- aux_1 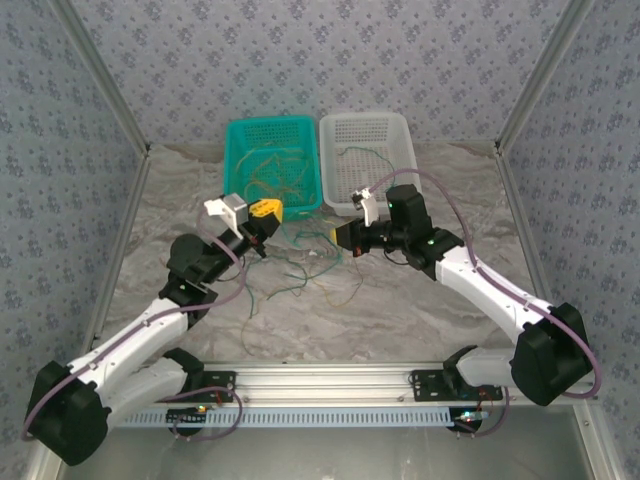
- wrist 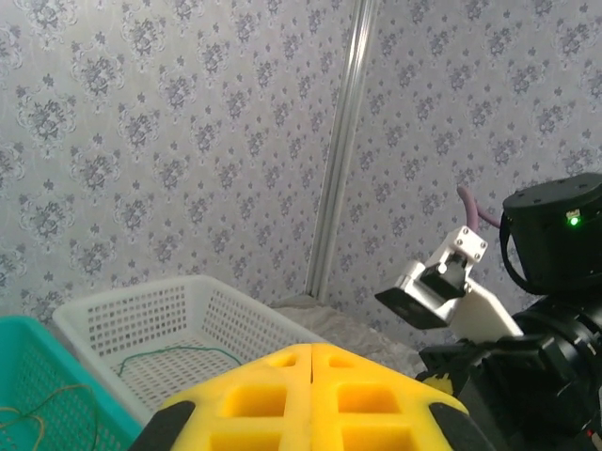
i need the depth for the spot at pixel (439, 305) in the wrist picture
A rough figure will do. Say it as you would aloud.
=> two hundred nineteen millimetres
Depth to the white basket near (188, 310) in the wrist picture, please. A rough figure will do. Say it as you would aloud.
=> six hundred sixty-nine millimetres
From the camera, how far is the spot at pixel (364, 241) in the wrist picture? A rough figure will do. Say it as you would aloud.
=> eight hundred ninety-eight millimetres
